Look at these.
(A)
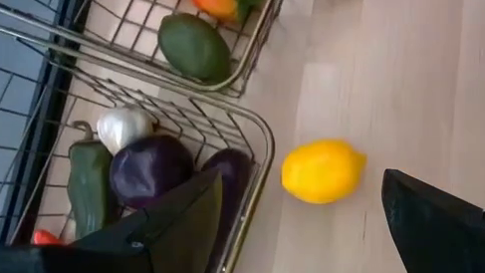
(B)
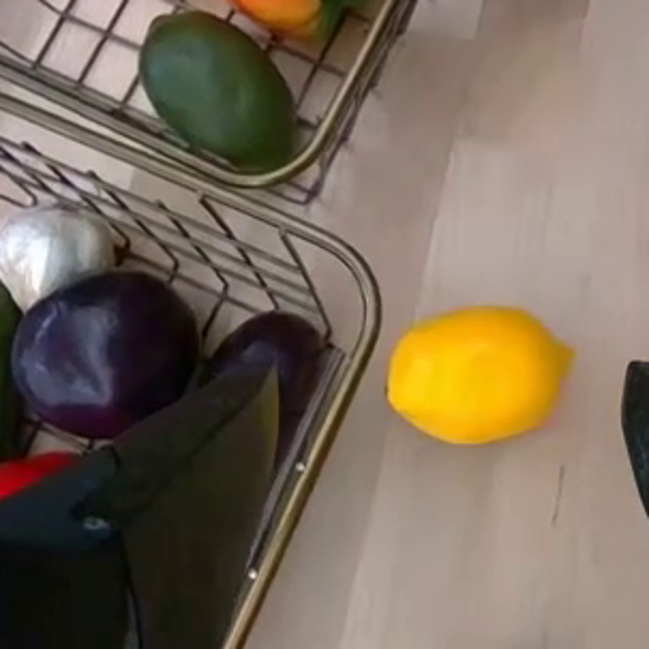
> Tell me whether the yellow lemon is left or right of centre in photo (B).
Right.
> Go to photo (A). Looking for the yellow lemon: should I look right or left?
Right.
